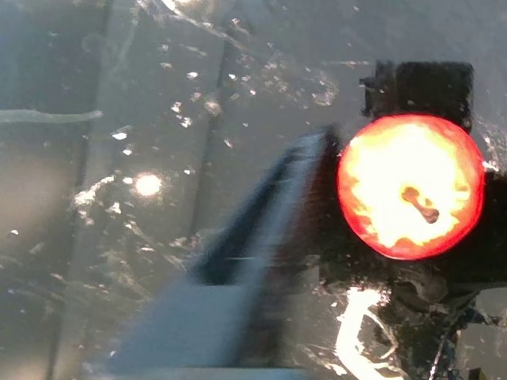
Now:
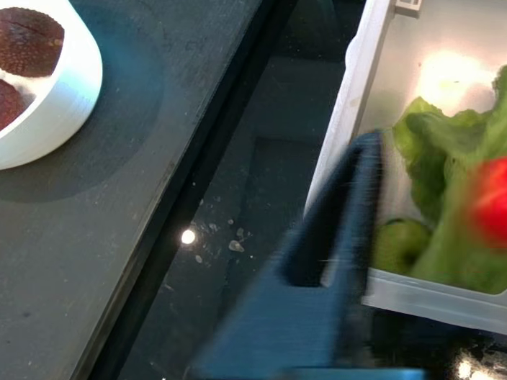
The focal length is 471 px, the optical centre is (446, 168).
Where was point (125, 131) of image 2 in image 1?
out of view
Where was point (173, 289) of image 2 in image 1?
out of view
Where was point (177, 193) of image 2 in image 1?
out of view
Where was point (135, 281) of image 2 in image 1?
out of view
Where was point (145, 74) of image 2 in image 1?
out of view
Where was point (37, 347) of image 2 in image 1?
out of view
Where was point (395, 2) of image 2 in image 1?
out of view
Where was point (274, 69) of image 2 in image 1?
out of view
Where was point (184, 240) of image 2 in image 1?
out of view
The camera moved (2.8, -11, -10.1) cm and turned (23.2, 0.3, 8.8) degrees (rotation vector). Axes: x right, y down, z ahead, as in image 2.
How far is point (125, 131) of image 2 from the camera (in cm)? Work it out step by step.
Same point in image 1: out of view, so can't triangulate
Depth by eye ≈ 25.9 cm
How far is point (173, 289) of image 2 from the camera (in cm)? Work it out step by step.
Same point in image 1: out of view, so can't triangulate
Depth by eye ≈ 24.3 cm
